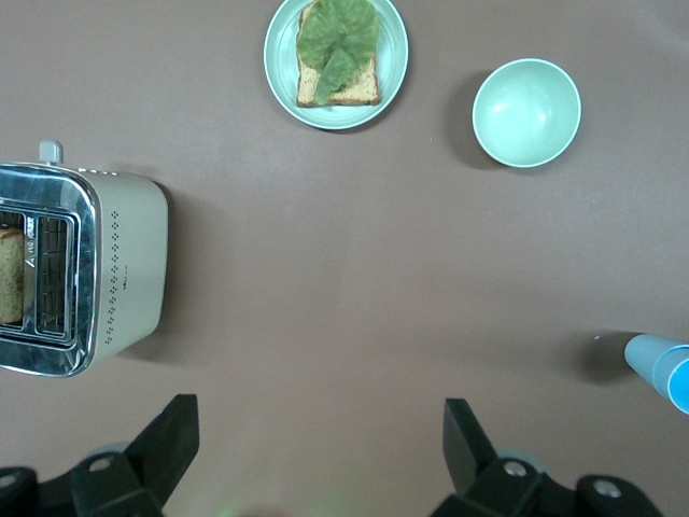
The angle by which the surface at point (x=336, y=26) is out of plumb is 86 degrees.
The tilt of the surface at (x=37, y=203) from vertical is 87 degrees.
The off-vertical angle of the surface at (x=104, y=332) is 1 degree.
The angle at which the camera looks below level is 81 degrees.
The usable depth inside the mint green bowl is 1.7 in.
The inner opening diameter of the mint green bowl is 4.9 in.
